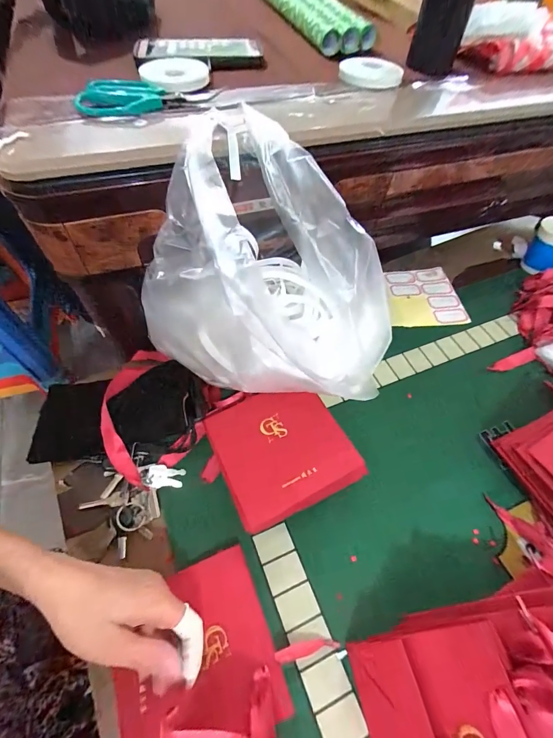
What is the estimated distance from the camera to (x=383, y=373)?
0.500 m

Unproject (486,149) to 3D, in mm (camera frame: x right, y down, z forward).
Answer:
(267, -279, 433)

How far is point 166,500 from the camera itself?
40.0cm

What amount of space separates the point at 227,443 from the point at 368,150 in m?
0.376

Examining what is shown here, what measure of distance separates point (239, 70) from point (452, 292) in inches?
17.91

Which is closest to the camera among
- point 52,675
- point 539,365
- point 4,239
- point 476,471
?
point 52,675

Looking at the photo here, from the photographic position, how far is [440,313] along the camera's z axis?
1.873 ft

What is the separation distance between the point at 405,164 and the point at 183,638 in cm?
54.3

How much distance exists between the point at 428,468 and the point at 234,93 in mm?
507

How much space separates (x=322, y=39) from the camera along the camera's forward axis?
1.555ft

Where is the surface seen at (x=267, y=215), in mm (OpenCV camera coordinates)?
(-11, -183, 407)

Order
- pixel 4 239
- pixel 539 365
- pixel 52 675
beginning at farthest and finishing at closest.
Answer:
pixel 4 239 > pixel 539 365 > pixel 52 675

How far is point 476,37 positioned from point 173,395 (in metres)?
0.637

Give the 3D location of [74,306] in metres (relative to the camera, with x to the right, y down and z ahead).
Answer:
(-0.623, -0.192, 1.050)

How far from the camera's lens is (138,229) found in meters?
0.360

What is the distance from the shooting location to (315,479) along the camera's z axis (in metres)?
0.371

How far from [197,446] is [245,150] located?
1.103 feet

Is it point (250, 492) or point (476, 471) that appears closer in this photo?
point (250, 492)

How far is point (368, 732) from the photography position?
0.297 metres

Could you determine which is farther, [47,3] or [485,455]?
[47,3]

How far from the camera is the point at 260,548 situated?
0.373 metres

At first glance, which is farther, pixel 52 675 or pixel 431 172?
pixel 431 172

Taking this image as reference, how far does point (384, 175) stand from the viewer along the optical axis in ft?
1.363
